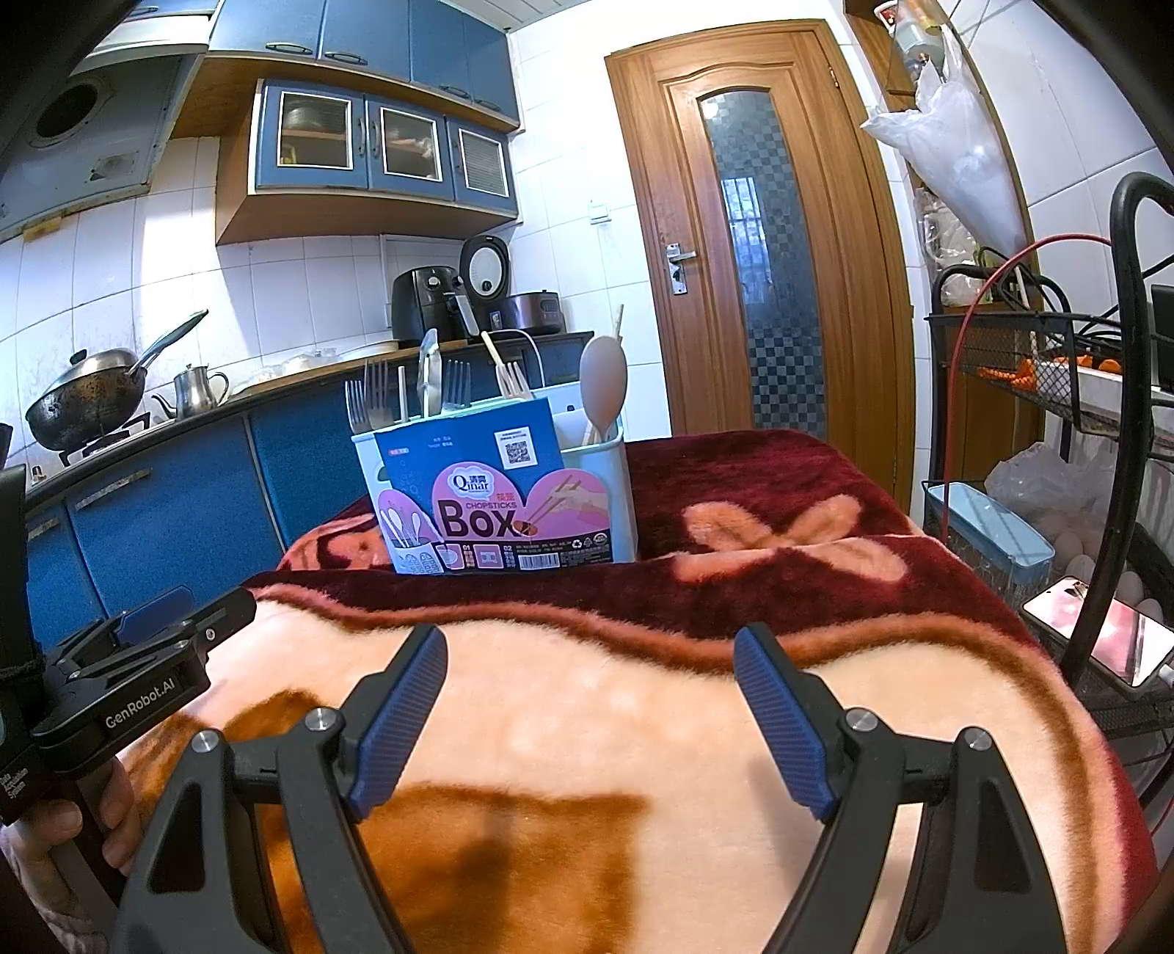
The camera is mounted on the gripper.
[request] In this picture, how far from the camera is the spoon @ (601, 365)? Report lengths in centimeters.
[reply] Estimated at 22.9 cm.
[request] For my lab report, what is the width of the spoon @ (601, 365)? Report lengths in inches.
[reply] About 1.0 in across.
